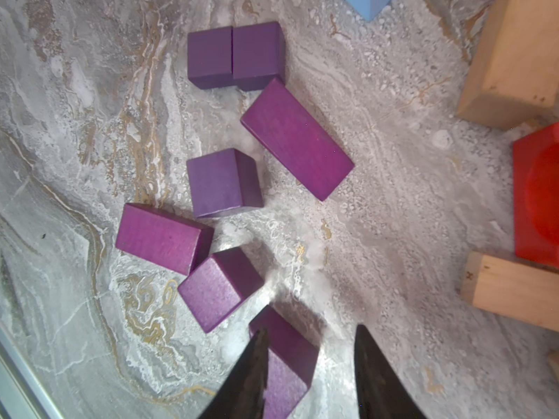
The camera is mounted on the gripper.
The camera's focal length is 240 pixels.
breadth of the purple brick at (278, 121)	2.9 centimetres
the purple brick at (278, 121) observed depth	13.0 centimetres
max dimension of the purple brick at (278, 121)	6.3 centimetres
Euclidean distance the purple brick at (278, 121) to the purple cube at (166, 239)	9.8 centimetres
